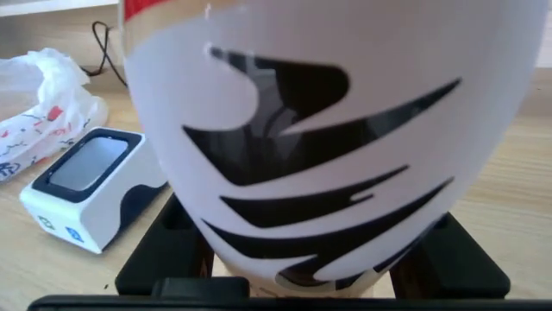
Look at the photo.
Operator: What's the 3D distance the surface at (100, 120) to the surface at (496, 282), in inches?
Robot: 20.9 in or so.
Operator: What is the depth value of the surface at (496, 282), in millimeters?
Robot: Depth: 65 mm.
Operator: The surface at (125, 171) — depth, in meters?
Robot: Depth: 0.273 m.
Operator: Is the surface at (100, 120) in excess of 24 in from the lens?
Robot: No
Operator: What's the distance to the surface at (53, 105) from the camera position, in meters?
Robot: Estimated at 0.415 m.
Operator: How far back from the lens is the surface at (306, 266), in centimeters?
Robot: Around 6.8 cm.
